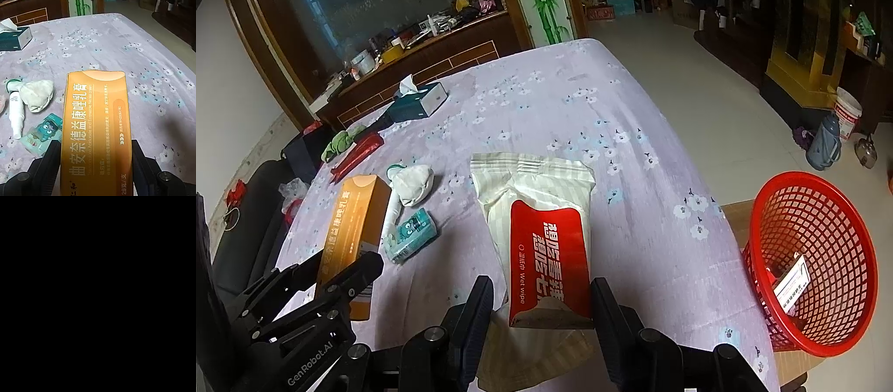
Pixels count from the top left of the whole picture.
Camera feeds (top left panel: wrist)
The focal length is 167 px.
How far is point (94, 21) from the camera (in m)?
0.630
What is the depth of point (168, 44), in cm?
206.6
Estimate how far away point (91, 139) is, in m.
0.105
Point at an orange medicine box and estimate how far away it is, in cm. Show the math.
Position in the image: (96, 137)
Edge pixels: (61, 142), (131, 142)
Apparent size = 131 - 61 = 70 px
Physical size ≈ 4.6 cm
Distance from the camera = focal length × physical size / apparent size = 167 × 4.6 / 70 = 11.0 cm
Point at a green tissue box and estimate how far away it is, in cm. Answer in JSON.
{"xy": [10, 39], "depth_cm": 45.8}
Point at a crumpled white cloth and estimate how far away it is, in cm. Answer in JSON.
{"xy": [38, 95], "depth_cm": 28.5}
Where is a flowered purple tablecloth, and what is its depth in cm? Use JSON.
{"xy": [149, 88], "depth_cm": 34.2}
